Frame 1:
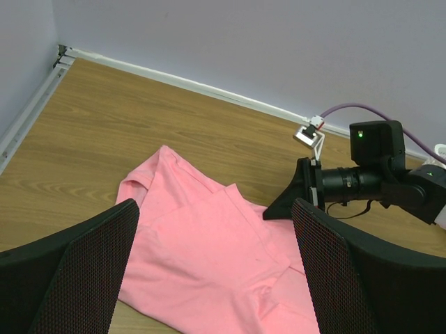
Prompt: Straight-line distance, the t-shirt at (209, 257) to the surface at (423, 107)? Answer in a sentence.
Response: Taking depth into account, the t-shirt at (209, 257) and the surface at (423, 107) are 70.4 cm apart.

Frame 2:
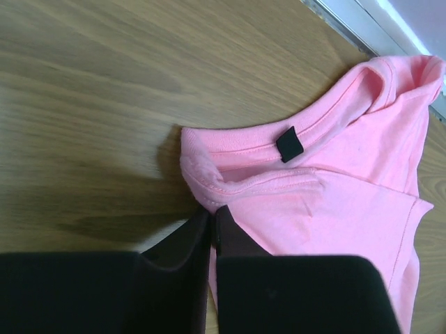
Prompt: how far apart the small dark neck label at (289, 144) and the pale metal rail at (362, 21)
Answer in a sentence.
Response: In the real scene, the small dark neck label at (289, 144) and the pale metal rail at (362, 21) are separated by 10.5 cm, point to point.

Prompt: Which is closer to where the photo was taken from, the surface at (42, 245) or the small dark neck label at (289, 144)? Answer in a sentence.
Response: Looking at the surface at (42, 245) and the small dark neck label at (289, 144), what sits nearer the lens is the surface at (42, 245).

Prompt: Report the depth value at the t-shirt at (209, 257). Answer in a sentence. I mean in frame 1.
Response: From where the picture was taken, the t-shirt at (209, 257) is about 40.7 cm away.

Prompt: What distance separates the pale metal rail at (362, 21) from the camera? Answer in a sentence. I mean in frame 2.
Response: The camera sees the pale metal rail at (362, 21) at a depth of 18.5 cm.

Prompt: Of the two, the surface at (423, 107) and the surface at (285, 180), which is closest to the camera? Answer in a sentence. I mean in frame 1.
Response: In the comparison between the surface at (423, 107) and the surface at (285, 180), the closer to the camera is the surface at (285, 180).

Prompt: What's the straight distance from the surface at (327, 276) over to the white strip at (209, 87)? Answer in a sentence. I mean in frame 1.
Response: distance from the surface at (327, 276) to the white strip at (209, 87) is roughly 62.0 cm

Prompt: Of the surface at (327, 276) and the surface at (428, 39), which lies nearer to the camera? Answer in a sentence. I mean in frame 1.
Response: From the camera's viewpoint, the closer of the surface at (327, 276) and the surface at (428, 39) is the surface at (327, 276).

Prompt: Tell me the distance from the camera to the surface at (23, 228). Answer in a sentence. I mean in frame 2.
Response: Measured from the camera, the surface at (23, 228) is 10.7 cm away.

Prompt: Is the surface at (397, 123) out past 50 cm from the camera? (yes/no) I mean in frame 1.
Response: no

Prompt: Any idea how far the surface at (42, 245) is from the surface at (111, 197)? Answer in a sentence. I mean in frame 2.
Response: The segment joining the surface at (42, 245) and the surface at (111, 197) has a length of 3.3 cm.

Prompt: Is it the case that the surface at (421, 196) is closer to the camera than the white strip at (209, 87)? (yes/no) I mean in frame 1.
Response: yes

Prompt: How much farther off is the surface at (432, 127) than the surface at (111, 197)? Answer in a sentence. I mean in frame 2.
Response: The range offset of the surface at (432, 127) beyond the surface at (111, 197) is 15.2 cm.

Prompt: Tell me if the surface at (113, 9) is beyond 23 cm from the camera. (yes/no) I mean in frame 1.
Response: yes

